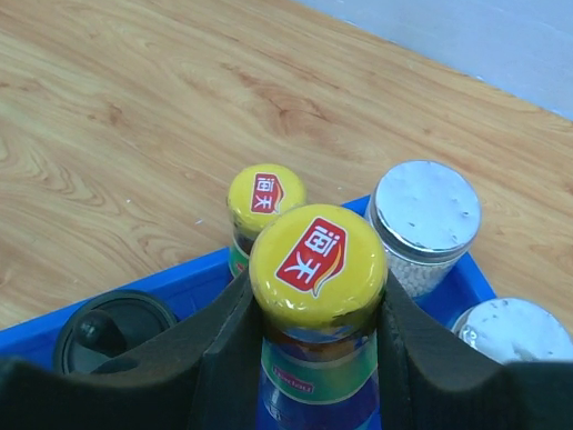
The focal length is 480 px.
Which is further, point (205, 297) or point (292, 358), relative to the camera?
point (205, 297)

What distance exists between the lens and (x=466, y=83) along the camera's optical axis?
19.50 inches

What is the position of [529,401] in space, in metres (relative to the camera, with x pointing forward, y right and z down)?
(0.031, 0.016, 0.013)

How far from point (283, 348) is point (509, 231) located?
0.348 meters

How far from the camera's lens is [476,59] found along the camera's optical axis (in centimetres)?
48.2

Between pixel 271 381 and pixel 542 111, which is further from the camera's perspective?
pixel 542 111

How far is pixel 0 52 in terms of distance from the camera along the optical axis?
509 millimetres

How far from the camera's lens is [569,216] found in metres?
0.415

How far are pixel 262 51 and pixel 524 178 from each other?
29.9cm

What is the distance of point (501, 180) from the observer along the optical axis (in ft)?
1.425

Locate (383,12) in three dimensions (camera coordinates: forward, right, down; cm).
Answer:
(50.4, 10.5, -21.7)

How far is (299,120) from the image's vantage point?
46.9cm

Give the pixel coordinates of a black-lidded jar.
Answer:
[112,330]

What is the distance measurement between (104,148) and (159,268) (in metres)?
0.133

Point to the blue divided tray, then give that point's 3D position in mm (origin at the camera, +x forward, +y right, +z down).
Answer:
(184, 280), at (298, -60, 40)

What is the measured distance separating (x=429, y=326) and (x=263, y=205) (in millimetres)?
110

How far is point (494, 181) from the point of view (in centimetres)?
43.3

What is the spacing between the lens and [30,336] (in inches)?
11.07

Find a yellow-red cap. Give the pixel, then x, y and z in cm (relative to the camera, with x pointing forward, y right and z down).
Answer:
[318,258], at (11.1, 0.8, 1.0)

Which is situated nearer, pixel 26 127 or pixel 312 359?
pixel 312 359
